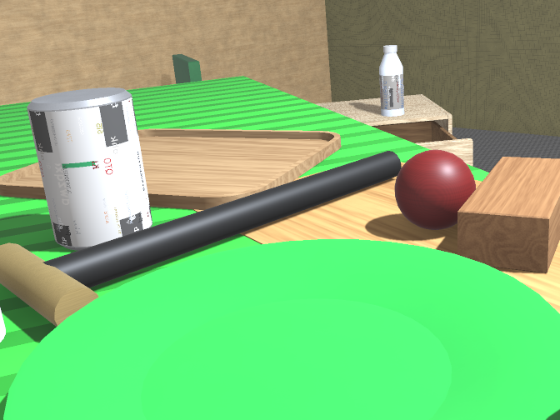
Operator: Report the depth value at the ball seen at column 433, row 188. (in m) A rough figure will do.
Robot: Roughly 0.45 m.
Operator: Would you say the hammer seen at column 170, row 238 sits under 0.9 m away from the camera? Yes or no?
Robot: Yes.
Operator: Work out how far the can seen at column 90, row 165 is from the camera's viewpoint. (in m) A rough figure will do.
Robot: Roughly 0.48 m.
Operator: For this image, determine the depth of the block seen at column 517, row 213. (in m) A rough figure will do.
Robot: Roughly 0.39 m.
